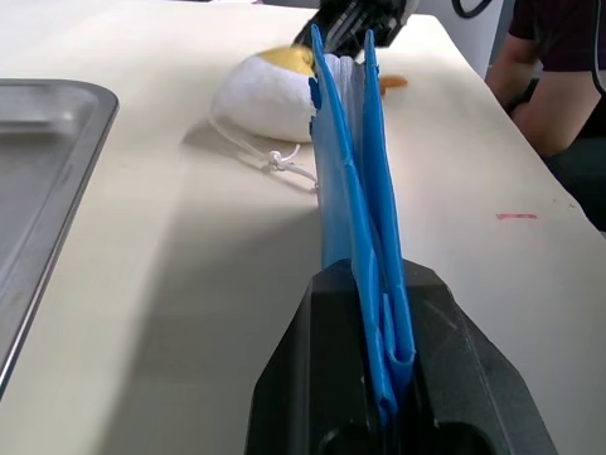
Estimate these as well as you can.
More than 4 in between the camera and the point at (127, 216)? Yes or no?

Yes

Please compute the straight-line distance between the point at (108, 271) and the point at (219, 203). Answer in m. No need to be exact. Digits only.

0.06

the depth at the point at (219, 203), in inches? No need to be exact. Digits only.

9

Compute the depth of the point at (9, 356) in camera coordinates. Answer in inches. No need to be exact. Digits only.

6

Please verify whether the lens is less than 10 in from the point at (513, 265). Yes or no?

Yes

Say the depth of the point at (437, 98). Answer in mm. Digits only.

358

